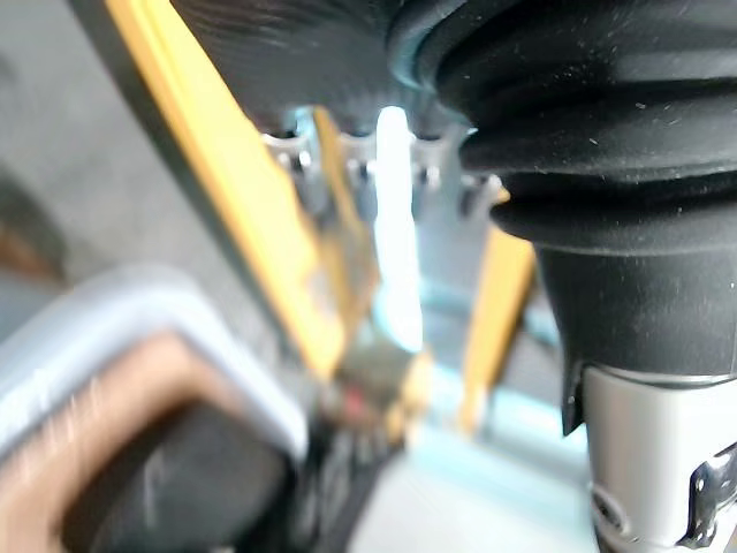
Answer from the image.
Question: distance from camera to the point at (719, 431)?
A) 27.2 cm
B) 4.5 cm
C) 8.2 cm
D) 14.9 cm
Answer: C

Question: How far off is the point at (689, 232) from whoever took this picture?
A) 1.8 cm
B) 5.1 cm
C) 3.6 cm
D) 2.6 cm
Answer: B

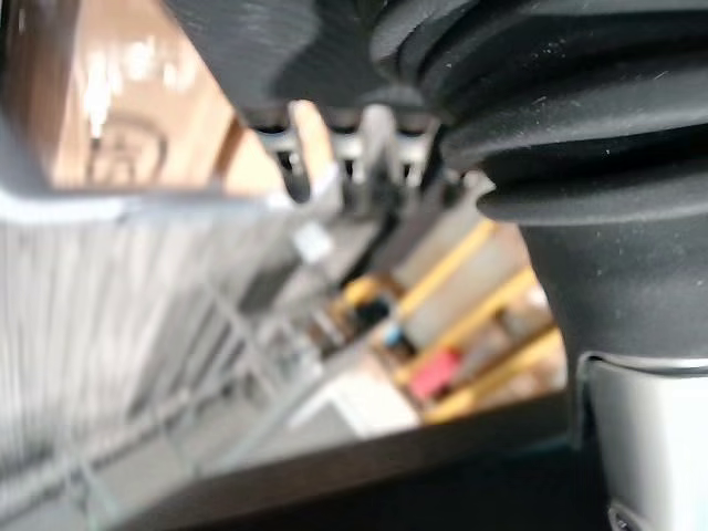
Question: distance from camera to the point at (502, 124)?
A) 5.9 cm
B) 11.4 cm
Answer: A

Question: How far off is the point at (675, 443) from whoever took this picture?
A) 11.1 cm
B) 7.6 cm
Answer: B

